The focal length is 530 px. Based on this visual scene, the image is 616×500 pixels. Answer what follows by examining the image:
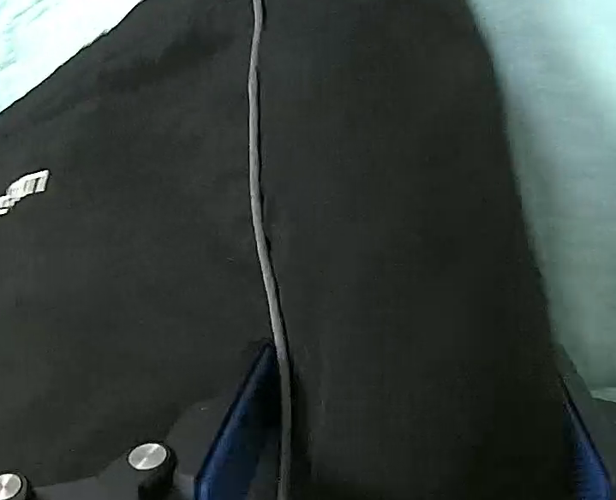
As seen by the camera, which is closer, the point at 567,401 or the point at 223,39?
the point at 567,401

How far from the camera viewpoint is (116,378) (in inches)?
5.44

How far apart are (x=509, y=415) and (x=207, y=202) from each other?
98 mm

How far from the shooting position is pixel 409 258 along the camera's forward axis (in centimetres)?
10.1

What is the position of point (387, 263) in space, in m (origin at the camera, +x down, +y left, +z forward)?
(0.003, -0.016, 0.103)

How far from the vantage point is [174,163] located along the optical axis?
0.517ft

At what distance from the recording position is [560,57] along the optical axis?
156mm

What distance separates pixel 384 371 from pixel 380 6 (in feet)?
0.290

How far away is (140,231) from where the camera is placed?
0.501 ft

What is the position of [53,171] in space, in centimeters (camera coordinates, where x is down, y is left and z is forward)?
(-2.6, 9.4, 17.5)

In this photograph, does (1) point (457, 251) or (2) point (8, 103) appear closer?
(1) point (457, 251)

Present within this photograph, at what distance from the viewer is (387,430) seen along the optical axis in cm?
9.6

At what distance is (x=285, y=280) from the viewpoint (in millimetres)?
121

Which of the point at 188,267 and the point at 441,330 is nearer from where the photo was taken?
the point at 441,330

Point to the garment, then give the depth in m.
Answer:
(113, 162), 0.167 m

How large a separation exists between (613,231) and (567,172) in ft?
0.080

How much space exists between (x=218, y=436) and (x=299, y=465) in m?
0.031

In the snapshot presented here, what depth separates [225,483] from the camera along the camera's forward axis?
8.2 cm
